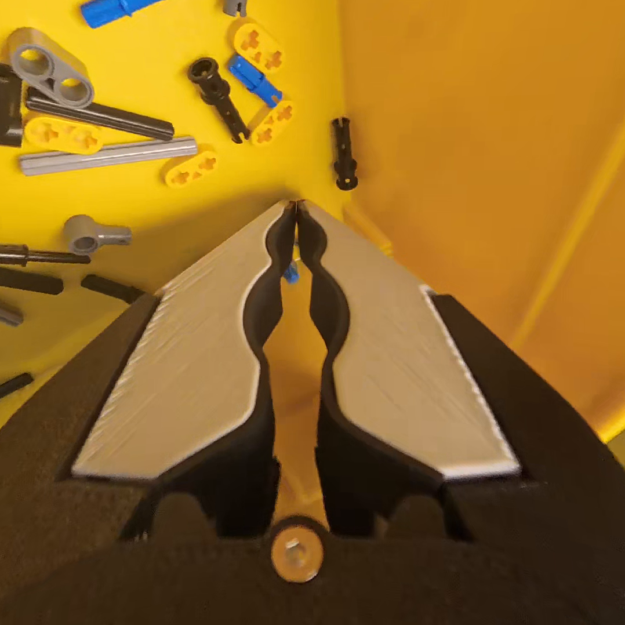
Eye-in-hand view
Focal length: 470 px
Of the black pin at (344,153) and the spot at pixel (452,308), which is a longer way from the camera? I think the black pin at (344,153).
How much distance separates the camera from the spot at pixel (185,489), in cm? Around 6.7 cm.
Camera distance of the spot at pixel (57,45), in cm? Its depth is about 8.2 cm.
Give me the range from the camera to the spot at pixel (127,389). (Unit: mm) That's 77 mm.
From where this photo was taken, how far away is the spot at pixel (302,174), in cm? The spot at pixel (302,174) sits about 14.2 cm away.
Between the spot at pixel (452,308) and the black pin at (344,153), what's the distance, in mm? That's roughly 66 mm.
